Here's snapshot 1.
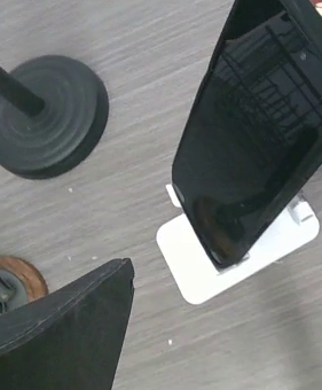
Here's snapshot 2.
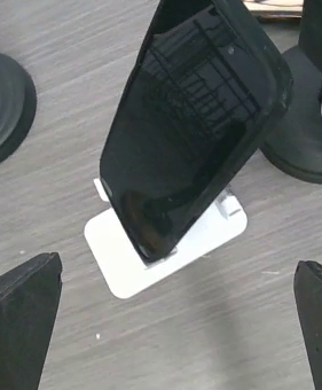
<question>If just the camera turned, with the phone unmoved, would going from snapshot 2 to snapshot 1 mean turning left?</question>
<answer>yes</answer>
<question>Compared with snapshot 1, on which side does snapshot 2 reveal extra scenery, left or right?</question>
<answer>right</answer>
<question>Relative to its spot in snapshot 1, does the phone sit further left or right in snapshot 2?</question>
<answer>left</answer>
